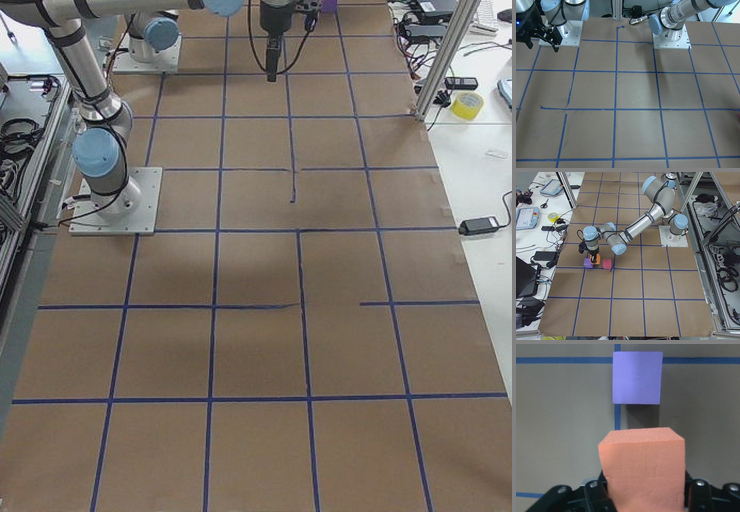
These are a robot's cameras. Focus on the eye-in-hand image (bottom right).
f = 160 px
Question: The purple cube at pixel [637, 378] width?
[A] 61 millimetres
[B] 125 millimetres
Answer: A

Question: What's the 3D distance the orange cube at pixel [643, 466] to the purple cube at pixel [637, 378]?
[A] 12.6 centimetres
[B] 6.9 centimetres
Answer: A

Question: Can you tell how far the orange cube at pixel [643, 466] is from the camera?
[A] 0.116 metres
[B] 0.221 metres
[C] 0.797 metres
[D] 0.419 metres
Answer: A

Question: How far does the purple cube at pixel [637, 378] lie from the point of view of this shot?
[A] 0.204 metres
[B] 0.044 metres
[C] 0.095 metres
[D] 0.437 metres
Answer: A

